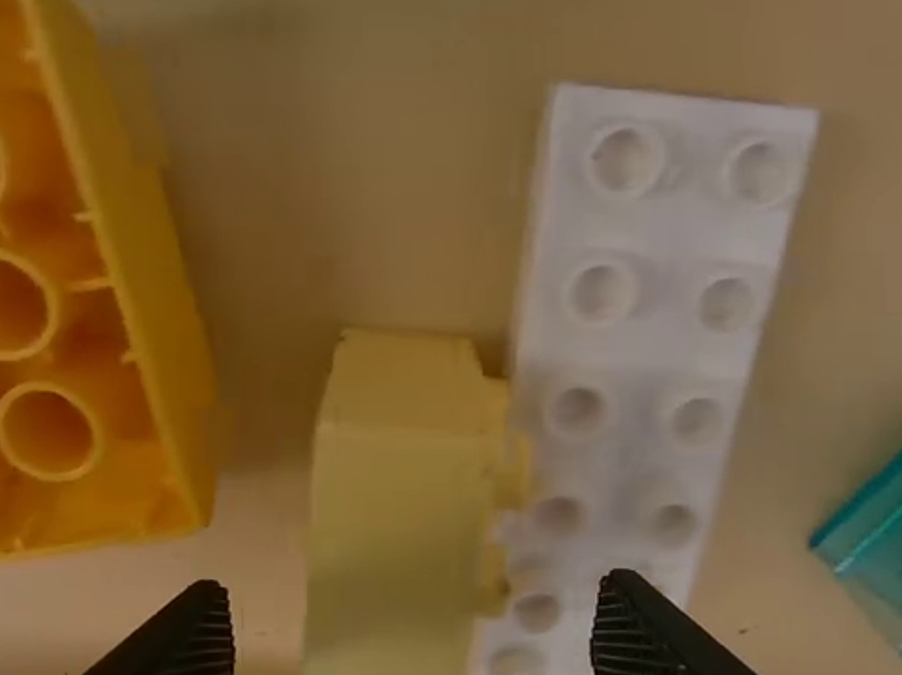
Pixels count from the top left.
For someone facing the lens head-on, which arm, right or left, would have to reach across their body to touch the orange-yellow brick located at (154, 300)?
A: left
B: right
Answer: A: left
If I want a cropped picture showing the pale yellow block located at (393, 533) without the orange-yellow brick located at (154, 300), should I cut from the left or right side?
A: left
B: right
Answer: A: left
If the robot turns its camera a little to the right, does the white brick located at (650, 273) move toward the middle of the view?
A: no
B: yes
Answer: B: yes
If the photo were rotated 180 degrees, which side of the pale yellow block located at (393, 533) would the white brick located at (650, 273) be on, right or left?
A: right
B: left
Answer: B: left
